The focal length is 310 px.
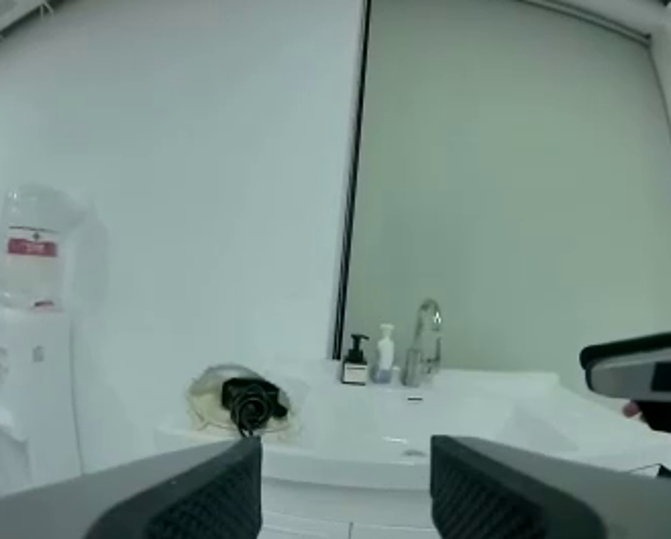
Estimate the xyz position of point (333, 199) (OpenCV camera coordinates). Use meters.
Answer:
(-0.007, -0.226, 0.977)

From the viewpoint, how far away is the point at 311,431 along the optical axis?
52.6 centimetres

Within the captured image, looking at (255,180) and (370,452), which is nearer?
(370,452)

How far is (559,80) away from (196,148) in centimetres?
155.3

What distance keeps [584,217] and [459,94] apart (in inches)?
27.83

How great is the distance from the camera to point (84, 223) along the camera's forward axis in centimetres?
110.0

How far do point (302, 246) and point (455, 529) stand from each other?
92.8 centimetres

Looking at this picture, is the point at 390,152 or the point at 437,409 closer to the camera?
the point at 437,409

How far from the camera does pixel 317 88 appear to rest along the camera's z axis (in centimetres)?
101.8

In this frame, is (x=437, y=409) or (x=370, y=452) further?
(x=437, y=409)

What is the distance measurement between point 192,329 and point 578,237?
1.485 m

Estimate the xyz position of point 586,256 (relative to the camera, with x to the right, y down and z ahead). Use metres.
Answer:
(0.989, -0.065, 1.011)

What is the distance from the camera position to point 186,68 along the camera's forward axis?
1101 millimetres

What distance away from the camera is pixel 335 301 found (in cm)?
102.9

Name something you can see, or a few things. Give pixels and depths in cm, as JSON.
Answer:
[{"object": "dryer", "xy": [247, 405], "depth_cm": 49.9}]

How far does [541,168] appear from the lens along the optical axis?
1059mm

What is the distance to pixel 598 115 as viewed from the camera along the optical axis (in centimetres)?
104.3

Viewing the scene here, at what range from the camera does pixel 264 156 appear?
1018 millimetres
